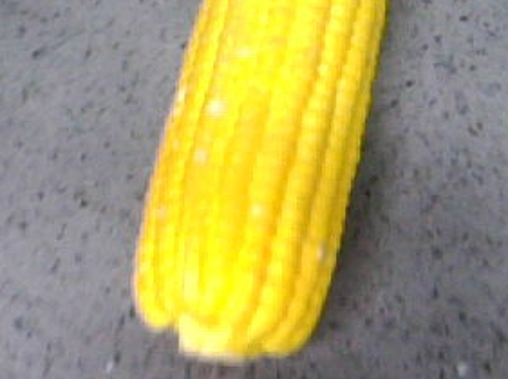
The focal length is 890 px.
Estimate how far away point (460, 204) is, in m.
0.258
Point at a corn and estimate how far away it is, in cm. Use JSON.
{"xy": [261, 150], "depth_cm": 21.6}
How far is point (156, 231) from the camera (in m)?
0.221
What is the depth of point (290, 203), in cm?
21.5
